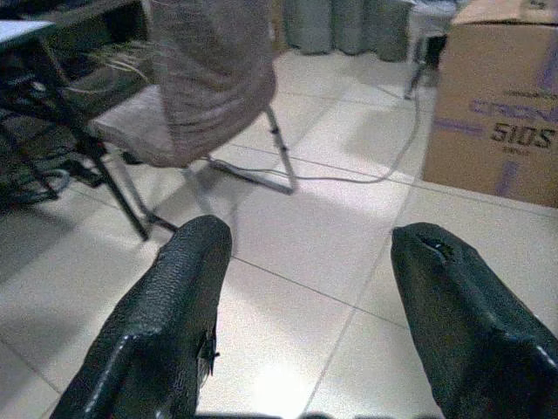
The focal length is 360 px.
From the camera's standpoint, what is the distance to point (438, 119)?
1095 mm

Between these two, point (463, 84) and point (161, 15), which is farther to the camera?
point (463, 84)

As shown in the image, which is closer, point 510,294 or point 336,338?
point 510,294

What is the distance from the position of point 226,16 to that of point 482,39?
655mm

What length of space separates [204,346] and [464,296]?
5.4cm

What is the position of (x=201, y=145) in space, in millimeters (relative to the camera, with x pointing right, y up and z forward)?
(-196, 155, 865)

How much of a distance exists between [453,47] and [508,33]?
12.3 centimetres

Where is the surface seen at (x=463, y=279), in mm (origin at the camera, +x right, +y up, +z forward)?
(35, -14, 69)

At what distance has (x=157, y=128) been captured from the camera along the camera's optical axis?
36.33 inches

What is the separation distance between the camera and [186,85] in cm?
75.3

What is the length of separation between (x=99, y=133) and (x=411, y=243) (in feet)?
3.659

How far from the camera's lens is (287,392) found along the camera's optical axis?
83.7 centimetres

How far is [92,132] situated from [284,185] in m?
0.662

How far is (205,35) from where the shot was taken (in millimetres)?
695

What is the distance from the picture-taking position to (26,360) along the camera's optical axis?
1001mm

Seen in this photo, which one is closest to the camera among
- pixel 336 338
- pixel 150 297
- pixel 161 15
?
pixel 150 297

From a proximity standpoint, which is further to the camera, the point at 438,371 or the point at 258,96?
the point at 258,96

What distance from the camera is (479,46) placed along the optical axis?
0.916 meters

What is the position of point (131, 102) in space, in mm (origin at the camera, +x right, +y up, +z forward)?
(-453, 319, 1060)

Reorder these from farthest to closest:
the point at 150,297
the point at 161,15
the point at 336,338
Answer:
the point at 336,338 → the point at 161,15 → the point at 150,297

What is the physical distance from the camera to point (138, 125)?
0.958 m

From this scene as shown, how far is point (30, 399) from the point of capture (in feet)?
2.995

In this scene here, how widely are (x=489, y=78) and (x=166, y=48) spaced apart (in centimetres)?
82.3
